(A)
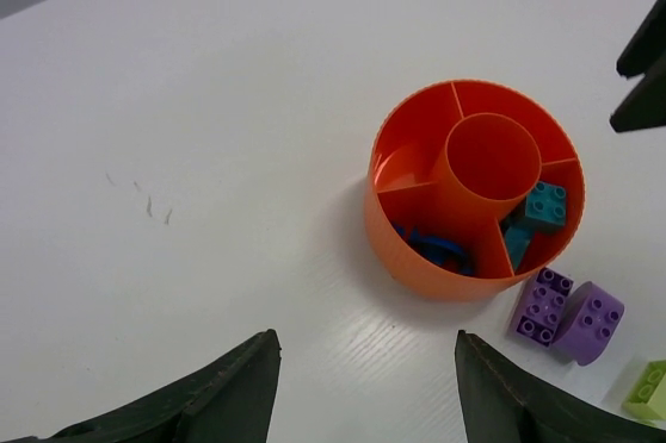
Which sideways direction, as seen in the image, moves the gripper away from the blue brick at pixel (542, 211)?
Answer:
Left.
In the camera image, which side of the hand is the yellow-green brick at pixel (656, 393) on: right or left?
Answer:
Right.
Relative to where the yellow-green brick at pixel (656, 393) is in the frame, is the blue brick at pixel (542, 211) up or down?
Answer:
Up.
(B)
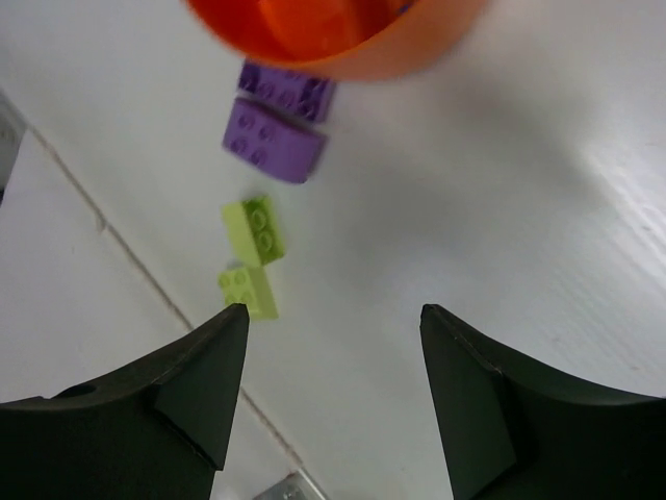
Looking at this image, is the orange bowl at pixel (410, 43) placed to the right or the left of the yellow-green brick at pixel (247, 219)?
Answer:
Right.
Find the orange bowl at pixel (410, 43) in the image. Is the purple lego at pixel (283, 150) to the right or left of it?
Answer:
Left.
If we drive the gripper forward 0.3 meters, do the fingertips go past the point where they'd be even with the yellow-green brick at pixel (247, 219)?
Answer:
Yes.
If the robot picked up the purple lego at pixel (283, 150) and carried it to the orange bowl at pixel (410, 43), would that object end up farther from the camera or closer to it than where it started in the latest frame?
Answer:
Closer.
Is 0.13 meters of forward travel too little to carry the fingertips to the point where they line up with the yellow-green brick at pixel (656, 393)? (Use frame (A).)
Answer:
No.
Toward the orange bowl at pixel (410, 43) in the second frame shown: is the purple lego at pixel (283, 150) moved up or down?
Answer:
Up.
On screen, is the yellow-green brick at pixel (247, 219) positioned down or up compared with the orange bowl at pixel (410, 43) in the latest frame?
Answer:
Down.
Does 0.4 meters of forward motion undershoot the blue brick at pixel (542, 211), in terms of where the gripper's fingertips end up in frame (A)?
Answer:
No.
